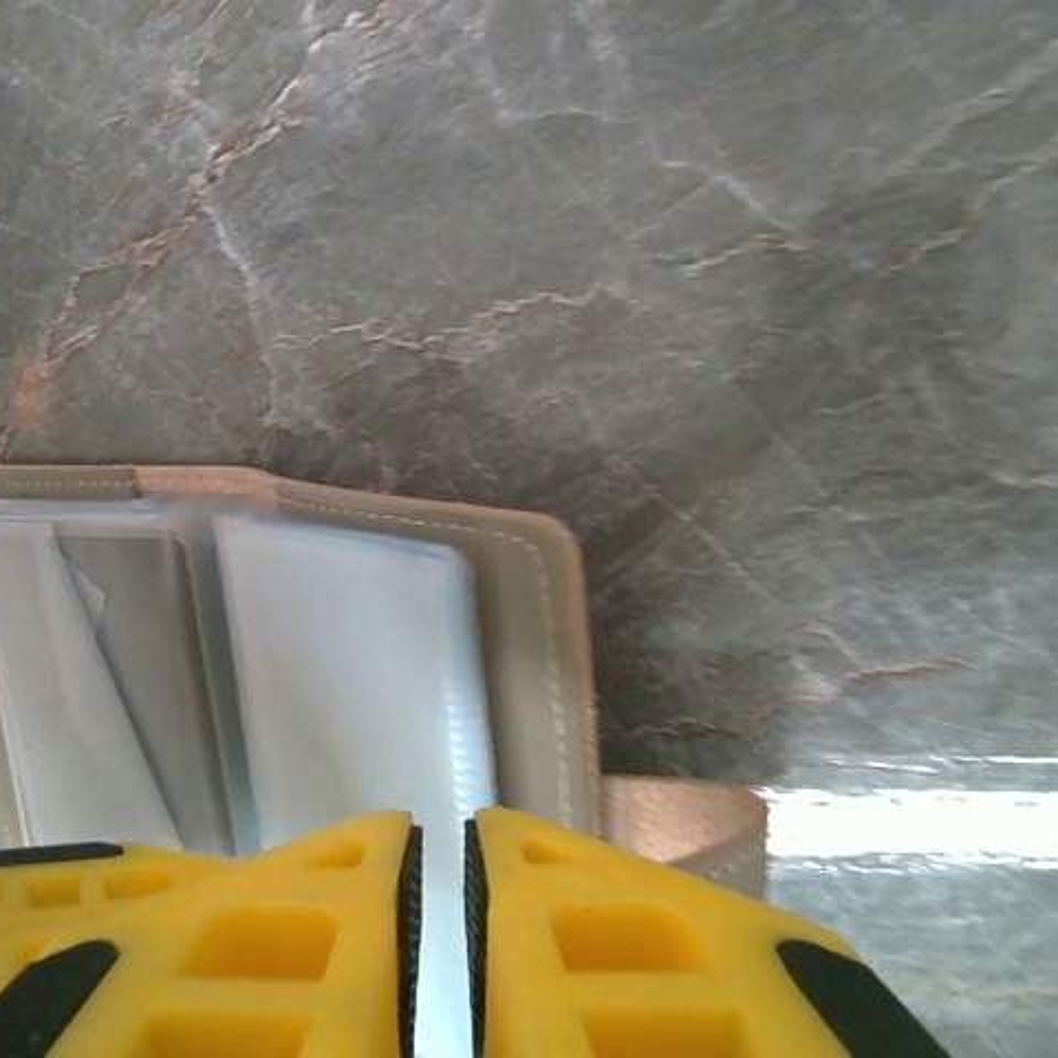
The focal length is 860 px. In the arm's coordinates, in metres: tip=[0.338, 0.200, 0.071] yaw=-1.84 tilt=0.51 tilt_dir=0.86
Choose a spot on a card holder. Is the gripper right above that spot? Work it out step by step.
Card holder: at (344, 662)
Where the gripper would land: (574, 690)
Offset right in the picture ≈ -0.037 m
Offset up in the picture ≈ 0.000 m
Picture right, in the arm's axes = (cos(yaw), sin(yaw)) = (cos(-1.84), sin(-1.84)) = (-0.266, -0.964)
Picture up, in the arm's axes = (-sin(yaw), cos(yaw)) = (0.964, -0.266)
Move = offset right * picture right + offset up * picture up = -0.037 * (-0.266, -0.964) + 0.000 * (0.964, -0.266) = (0.010, 0.036) m
Goal = tip + move = (0.338, 0.200) + (0.010, 0.036) = (0.348, 0.236) m
Distance to move = sqrt(0.010^2 + 0.036^2) = 0.037 m
Lined up (within 0.02 m)? 0.037 >= 0.02, so no
